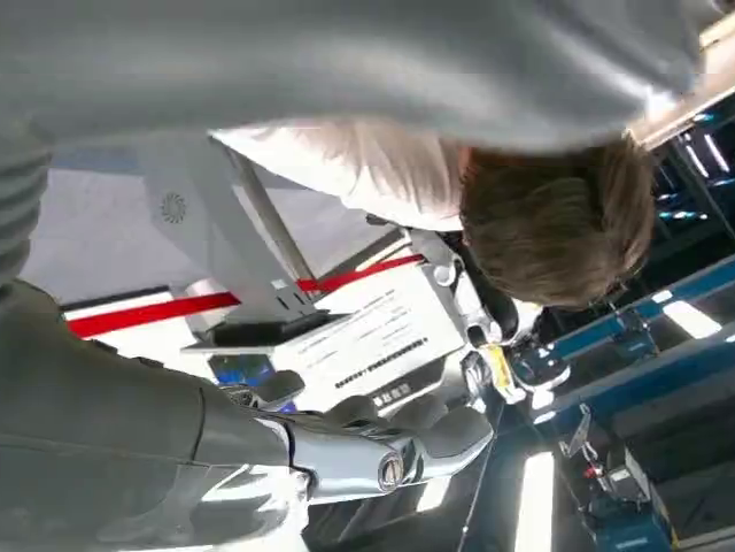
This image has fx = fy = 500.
Compare the depth of the card at (379, 340) and pixel (160, 207); which is closer to the camera?
a. the card at (379, 340)
b. pixel (160, 207)
b
